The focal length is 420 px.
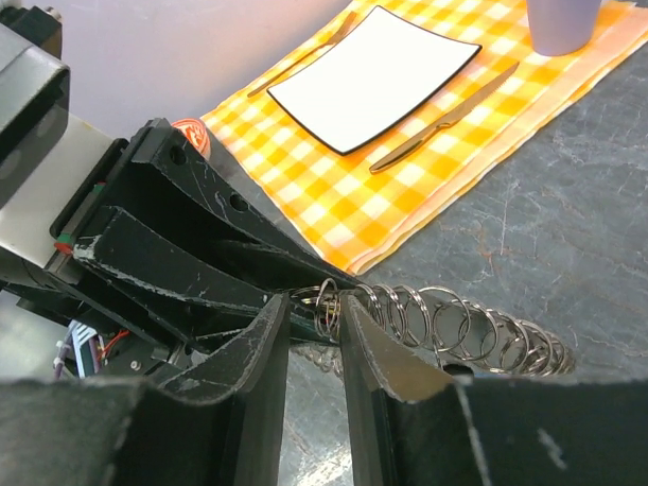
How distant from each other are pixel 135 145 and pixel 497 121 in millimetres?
396

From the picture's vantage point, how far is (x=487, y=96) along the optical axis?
0.472 m

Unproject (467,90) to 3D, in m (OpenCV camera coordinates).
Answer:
(0.168, -0.179, 0.488)

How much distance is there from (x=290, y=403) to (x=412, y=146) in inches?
11.94

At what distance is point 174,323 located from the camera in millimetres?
183

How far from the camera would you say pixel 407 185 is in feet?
1.467

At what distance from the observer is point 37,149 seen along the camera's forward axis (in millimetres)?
137

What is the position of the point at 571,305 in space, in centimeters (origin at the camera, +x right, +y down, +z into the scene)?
(19.7, 4.9, 32.8)

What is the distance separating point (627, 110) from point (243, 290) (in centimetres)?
42.6

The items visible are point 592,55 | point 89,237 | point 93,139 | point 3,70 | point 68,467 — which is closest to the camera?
point 68,467

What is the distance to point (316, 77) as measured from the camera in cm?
59.8

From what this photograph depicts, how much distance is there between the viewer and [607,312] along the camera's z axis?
316 millimetres

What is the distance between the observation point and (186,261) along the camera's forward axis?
160 mm

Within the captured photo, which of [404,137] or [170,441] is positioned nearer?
[170,441]

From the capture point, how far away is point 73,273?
0.496 ft

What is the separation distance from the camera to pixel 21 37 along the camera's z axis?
114 millimetres

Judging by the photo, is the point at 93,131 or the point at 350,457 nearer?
the point at 93,131

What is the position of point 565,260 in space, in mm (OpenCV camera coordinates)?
(204, 15, 348)

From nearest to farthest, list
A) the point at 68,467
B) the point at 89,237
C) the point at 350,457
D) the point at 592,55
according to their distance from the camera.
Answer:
the point at 68,467 → the point at 89,237 → the point at 350,457 → the point at 592,55

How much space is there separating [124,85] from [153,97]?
4.6cm

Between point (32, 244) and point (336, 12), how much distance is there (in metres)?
0.734

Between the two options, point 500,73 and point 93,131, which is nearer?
point 93,131

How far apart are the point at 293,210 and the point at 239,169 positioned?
13.6cm
